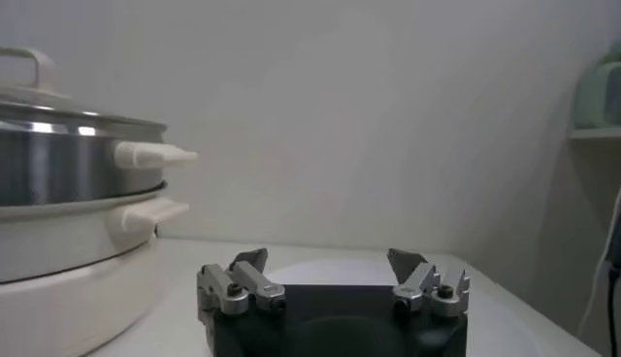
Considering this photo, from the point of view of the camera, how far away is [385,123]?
65.3cm

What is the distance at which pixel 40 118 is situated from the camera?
0.237 metres

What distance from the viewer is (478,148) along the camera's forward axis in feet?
2.200

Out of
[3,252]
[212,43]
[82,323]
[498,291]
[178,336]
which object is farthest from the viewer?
[212,43]

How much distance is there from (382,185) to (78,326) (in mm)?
540

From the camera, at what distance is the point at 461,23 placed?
2.092ft

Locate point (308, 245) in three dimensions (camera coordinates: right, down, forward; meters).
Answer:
(-0.013, 0.141, 0.679)

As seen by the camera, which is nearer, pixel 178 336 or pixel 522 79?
pixel 178 336

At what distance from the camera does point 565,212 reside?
27.53 inches

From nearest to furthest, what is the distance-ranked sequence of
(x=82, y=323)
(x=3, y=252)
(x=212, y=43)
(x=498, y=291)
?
(x=3, y=252)
(x=82, y=323)
(x=498, y=291)
(x=212, y=43)

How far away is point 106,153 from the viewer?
0.941ft

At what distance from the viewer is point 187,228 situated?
26.07 inches

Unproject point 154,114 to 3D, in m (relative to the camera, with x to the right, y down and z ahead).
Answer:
(-0.319, -0.130, 0.632)

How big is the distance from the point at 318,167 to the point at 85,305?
453mm

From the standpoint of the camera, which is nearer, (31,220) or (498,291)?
(31,220)

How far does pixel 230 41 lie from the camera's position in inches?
24.55

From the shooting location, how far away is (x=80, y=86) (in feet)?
2.044

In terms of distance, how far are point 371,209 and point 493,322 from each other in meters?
0.337

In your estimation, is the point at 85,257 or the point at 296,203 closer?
the point at 85,257

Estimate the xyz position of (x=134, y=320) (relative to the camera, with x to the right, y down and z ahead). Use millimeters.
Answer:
(-196, 153, 344)

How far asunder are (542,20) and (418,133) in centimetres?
34.0

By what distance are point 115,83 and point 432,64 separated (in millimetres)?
635

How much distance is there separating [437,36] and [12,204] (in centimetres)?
69.2
